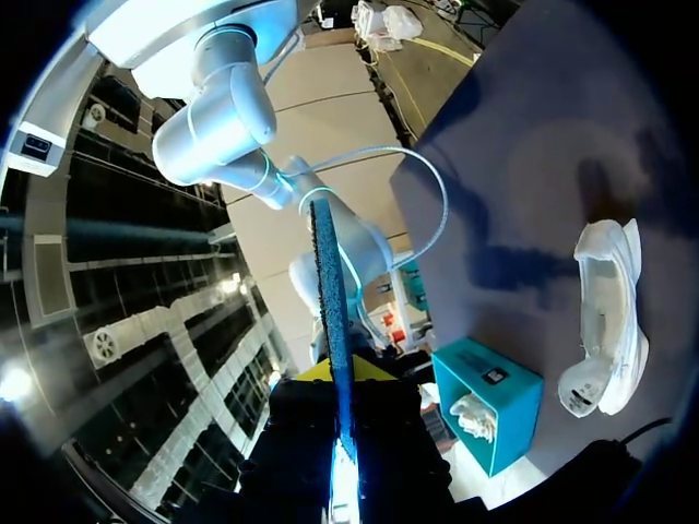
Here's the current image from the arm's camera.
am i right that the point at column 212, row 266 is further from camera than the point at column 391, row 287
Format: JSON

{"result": true}

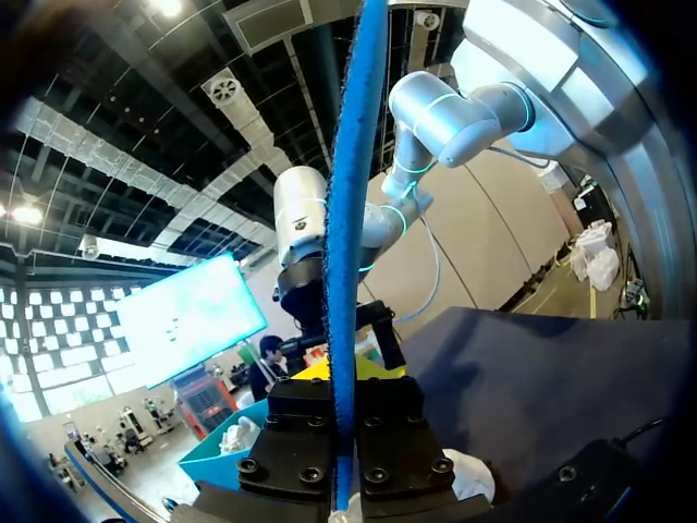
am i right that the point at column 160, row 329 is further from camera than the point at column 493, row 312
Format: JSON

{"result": true}

